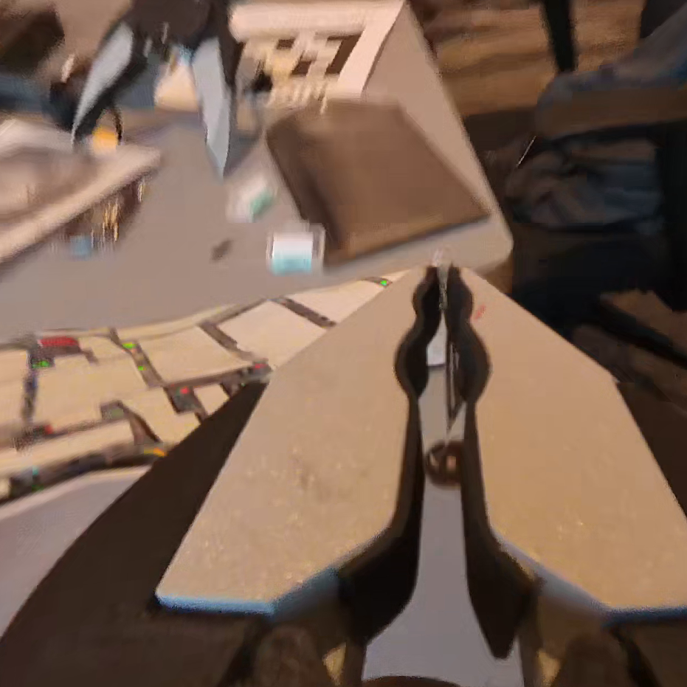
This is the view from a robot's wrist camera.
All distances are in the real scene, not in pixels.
> Distance from point (240,135) to point (305,418)? Tell me briefly.
They're about 47.3 cm apart.
> Which is closest to the camera between point (240,135) and point (553,20)? Tell me briefly.
Point (240,135) is the nearer one.
> Which has the lower depth value, point (634,603) or point (27,465)? Tell me briefly.
The closer one is point (634,603).
> Compute the depth of point (420,654) in camera coordinates. Tell me briefly.
Point (420,654) sits about 27.8 cm away.
> Depth reading at point (238,135)? Tell me briefly.
It's about 51.9 cm away.
> What is the depth value of point (305,418)? Tell me briefly.
Around 9.1 cm.
